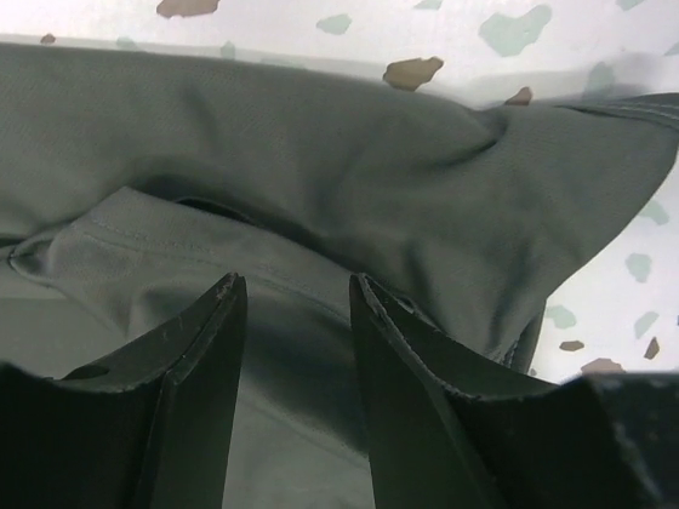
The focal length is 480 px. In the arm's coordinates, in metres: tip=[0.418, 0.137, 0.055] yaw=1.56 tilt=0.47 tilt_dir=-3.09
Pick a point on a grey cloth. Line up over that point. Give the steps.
Grey cloth: at (63, 170)
Where the gripper would land: (300, 238)
Error right in the picture ≈ -0.087 m
Error up in the picture ≈ 0.025 m
Picture right, in the arm's axes = (cos(yaw), sin(yaw)) = (cos(1.56), sin(1.56)) = (0.011, 1.000)
Picture up, in the arm's axes = (-sin(yaw), cos(yaw)) = (-1.000, 0.011)
Move = error right × picture right + error up × picture up = -0.087 × (0.011, 1.000) + 0.025 × (-1.000, 0.011) = (-0.026, -0.087) m
New position = tip + move = (0.418, 0.137) + (-0.026, -0.087) = (0.392, 0.050) m
Distance to move = √((-0.026)² + (-0.087)²) = 0.091 m
Lined up already (within 0.02 m)? 0.091 ≥ 0.02, so no
